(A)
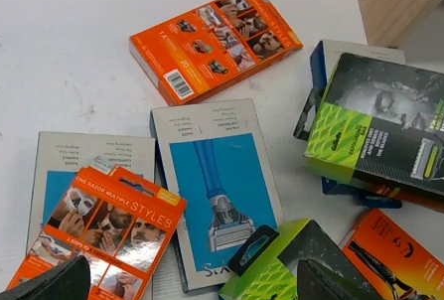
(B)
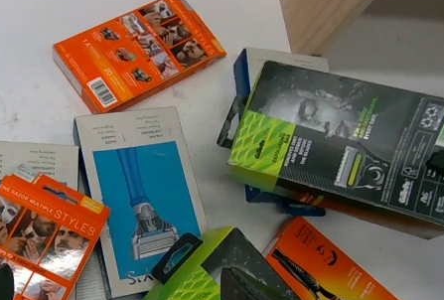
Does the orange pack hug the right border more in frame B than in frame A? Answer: no
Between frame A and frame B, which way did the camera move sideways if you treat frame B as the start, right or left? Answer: left
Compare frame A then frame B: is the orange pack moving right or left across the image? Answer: left
